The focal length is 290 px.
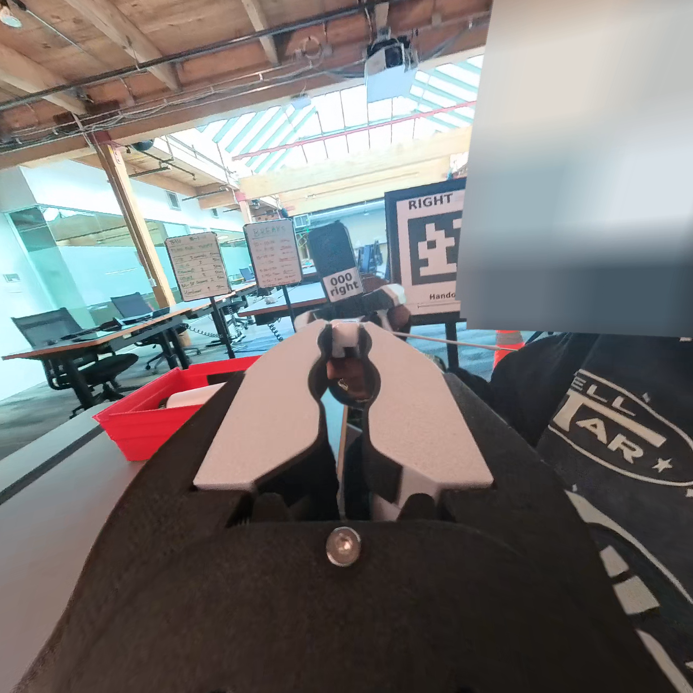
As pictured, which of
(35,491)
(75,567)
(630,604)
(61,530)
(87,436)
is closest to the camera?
(630,604)

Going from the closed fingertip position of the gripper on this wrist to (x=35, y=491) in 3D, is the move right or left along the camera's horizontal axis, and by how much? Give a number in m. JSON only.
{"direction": "left", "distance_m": 0.526}

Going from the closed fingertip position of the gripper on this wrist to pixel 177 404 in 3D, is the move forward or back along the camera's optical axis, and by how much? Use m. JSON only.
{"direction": "forward", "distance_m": 0.427}

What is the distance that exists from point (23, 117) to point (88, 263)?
6.220 ft

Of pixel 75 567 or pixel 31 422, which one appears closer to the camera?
pixel 75 567

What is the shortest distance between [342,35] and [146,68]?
2113 millimetres

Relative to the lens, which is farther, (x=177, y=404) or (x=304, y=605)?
(x=177, y=404)

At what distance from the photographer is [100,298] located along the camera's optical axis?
4.904 metres

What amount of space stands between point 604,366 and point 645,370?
0.103ft

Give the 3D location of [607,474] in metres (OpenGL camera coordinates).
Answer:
(0.207, -0.101, -0.230)

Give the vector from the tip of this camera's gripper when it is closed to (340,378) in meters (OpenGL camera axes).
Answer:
(-0.005, -0.039, -0.123)

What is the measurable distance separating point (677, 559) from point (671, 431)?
79mm

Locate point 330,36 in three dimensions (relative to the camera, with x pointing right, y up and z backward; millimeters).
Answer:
(-181, 3499, -3280)

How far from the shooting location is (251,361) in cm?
65.0

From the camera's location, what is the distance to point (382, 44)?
2.893 meters

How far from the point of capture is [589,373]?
10.60 inches

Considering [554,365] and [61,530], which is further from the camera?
[61,530]

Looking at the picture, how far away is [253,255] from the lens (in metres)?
1.501

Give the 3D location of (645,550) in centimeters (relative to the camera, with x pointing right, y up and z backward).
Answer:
(19.7, -13.4, -19.1)

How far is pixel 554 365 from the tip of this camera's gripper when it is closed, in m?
0.304

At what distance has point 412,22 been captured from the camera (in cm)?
319.5

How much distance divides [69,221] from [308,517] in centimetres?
647.4

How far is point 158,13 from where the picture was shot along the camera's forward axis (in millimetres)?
2789

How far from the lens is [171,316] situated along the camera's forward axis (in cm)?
282.0

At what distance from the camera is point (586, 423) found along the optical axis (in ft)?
0.855

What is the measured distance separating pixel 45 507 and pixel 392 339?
0.637 meters

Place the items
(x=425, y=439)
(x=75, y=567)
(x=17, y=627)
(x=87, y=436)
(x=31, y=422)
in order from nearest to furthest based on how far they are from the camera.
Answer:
1. (x=425, y=439)
2. (x=17, y=627)
3. (x=75, y=567)
4. (x=87, y=436)
5. (x=31, y=422)
